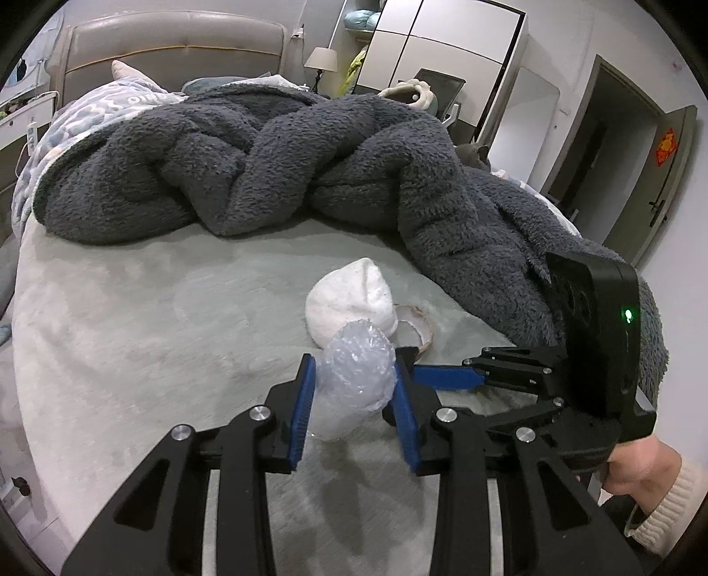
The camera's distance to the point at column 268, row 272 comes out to 236 mm.
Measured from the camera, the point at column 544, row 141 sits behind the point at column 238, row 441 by 1532 mm.
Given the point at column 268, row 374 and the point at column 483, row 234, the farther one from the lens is the point at column 483, row 234.
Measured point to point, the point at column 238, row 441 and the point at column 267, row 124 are 325 mm apart.
